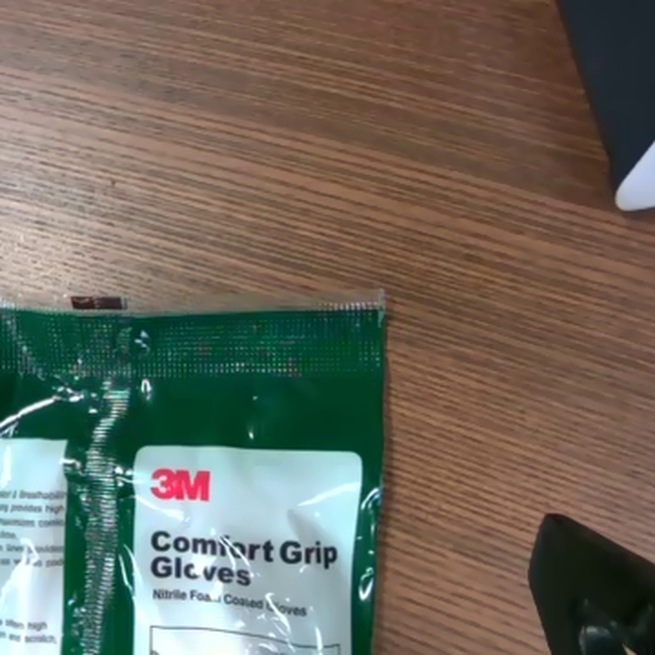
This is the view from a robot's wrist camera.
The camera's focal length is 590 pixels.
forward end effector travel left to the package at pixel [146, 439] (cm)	6
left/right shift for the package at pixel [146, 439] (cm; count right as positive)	-3
